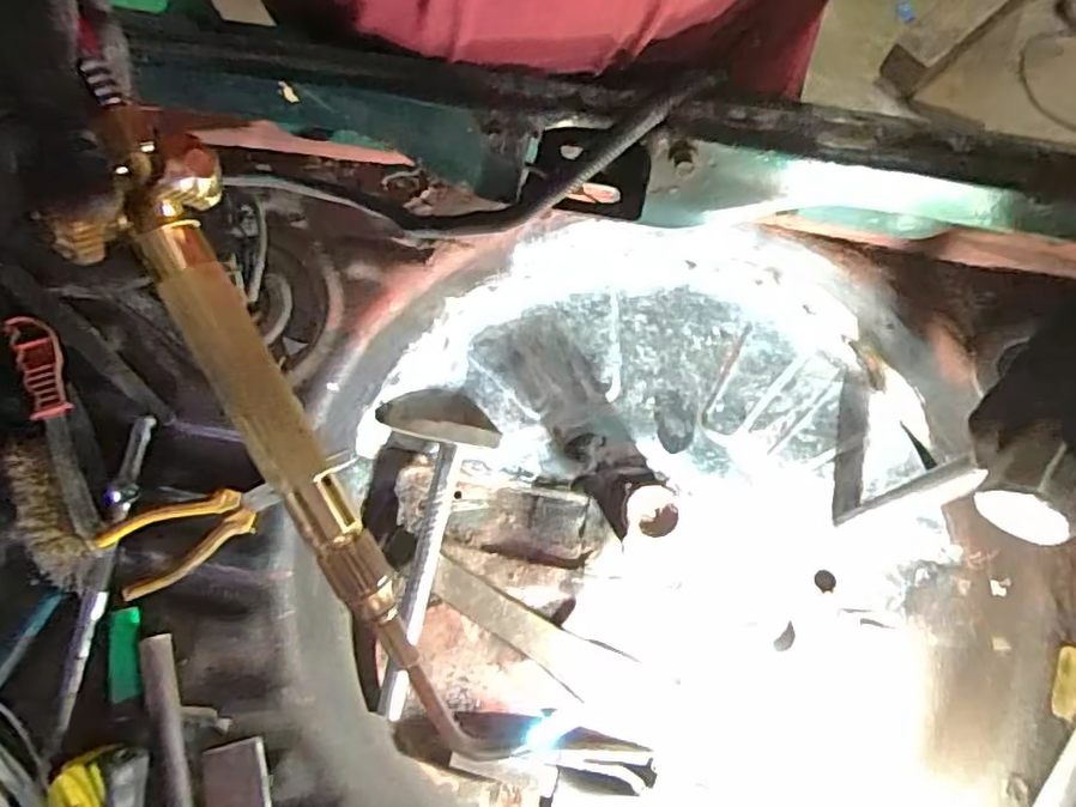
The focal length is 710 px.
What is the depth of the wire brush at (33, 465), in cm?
56.3
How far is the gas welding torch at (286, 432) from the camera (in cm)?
30.4
